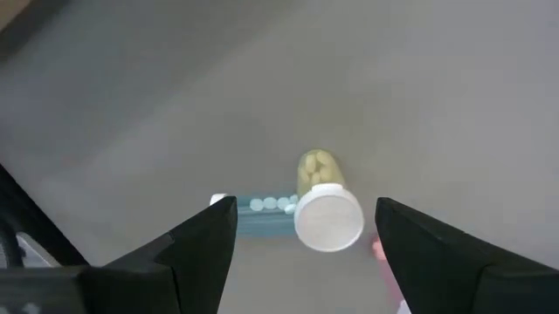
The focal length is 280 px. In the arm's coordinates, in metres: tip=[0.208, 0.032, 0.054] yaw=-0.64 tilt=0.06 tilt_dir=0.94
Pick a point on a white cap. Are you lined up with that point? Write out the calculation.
White cap: pixel (328, 213)
Where the gripper would land: (307, 205)
Error right in the image ≈ 0.009 m
Error up in the image ≈ -0.003 m
Image right, in the arm's axes = (cos(yaw), sin(yaw)) = (cos(-0.64), sin(-0.64)) = (0.802, -0.597)
Image up, in the arm's axes = (-sin(yaw), cos(yaw)) = (0.597, 0.802)
Move = error right × image right + error up × image up = 0.009 × (0.802, -0.597) + (-0.003) × (0.597, 0.802) = (0.005, -0.008) m
Goal = tip + move = (0.208, 0.032) + (0.005, -0.008) = (0.213, 0.024) m
Length of the move = √(0.005² + (-0.008)²) = 0.009 m
Lined up (within 0.02 m)? 0.009 < 0.02, so yes
